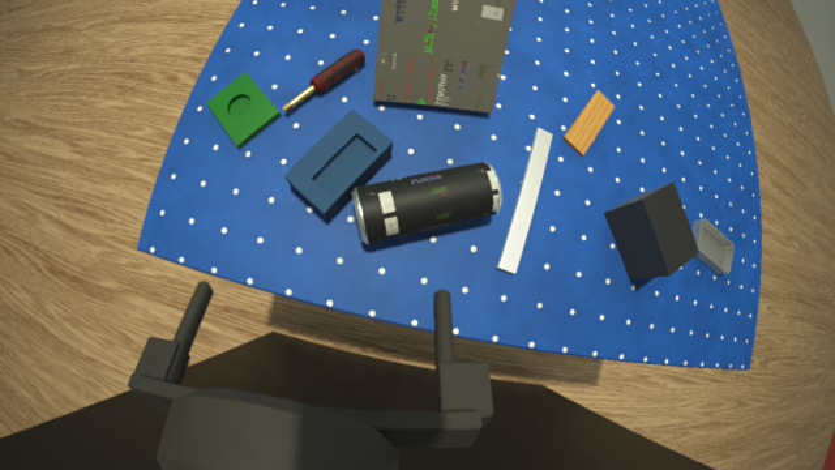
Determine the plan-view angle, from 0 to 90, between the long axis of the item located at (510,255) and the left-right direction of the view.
70 deg

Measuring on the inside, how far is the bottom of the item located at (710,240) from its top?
1.6 cm

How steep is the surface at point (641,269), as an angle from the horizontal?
90 deg

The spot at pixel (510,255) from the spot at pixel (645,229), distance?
15.1 cm

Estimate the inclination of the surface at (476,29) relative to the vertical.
41 deg

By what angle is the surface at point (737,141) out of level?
0 deg

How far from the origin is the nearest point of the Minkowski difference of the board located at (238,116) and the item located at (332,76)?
0.5 cm

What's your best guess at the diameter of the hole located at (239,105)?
2.9 cm

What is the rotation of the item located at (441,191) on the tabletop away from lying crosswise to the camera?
14 deg

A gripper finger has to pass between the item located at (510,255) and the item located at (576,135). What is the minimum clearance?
1.7 cm

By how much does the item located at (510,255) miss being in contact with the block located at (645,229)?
9.2 cm

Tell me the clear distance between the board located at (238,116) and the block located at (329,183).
6.6 cm

